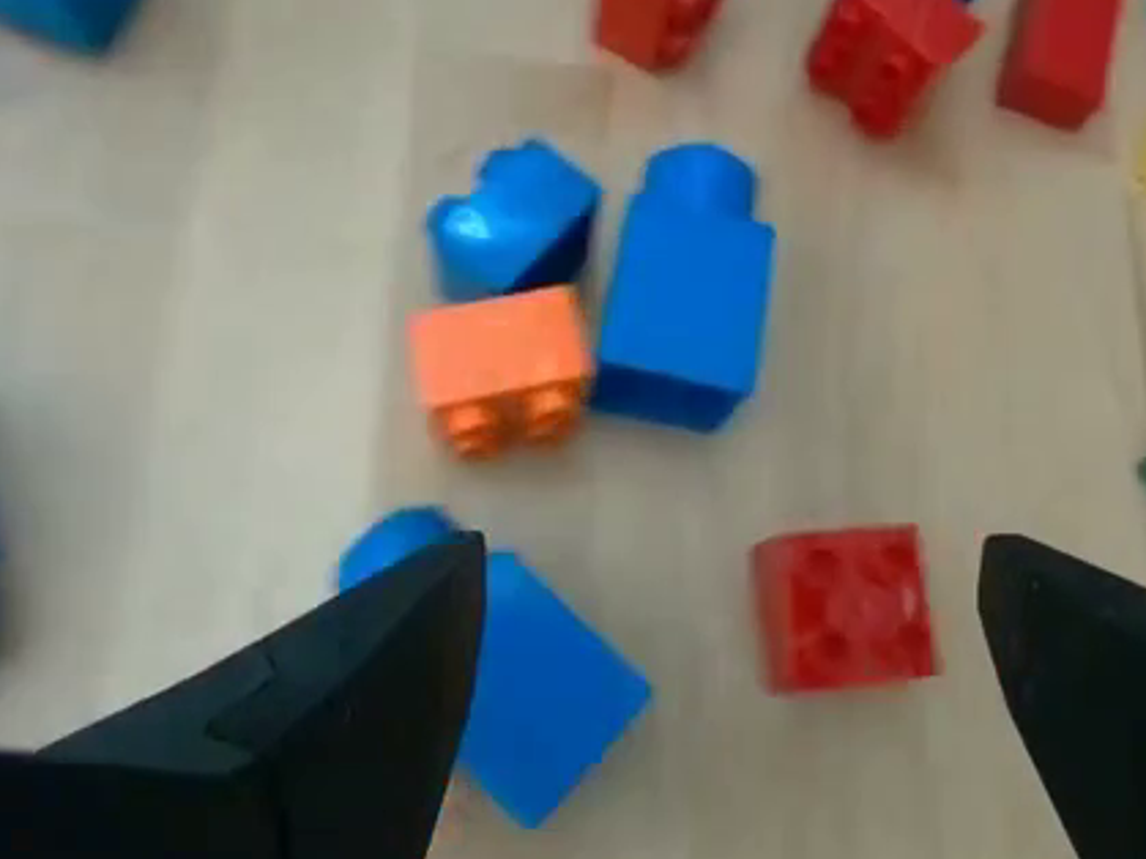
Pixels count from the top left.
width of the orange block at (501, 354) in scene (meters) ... 0.033
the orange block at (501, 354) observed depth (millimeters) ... 168
